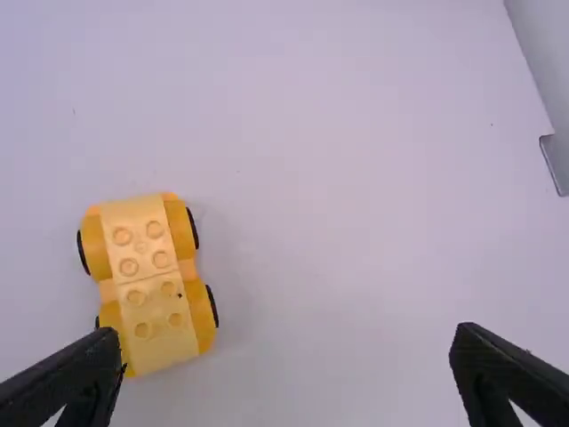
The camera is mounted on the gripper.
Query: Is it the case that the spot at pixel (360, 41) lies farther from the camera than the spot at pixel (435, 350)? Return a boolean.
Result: true
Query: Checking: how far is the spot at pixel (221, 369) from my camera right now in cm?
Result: 21.4 centimetres
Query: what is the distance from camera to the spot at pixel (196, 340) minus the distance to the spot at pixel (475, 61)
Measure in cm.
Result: -16.8 centimetres
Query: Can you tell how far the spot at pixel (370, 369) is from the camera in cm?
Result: 24.4 centimetres
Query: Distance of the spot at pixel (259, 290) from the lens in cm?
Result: 23.1 centimetres
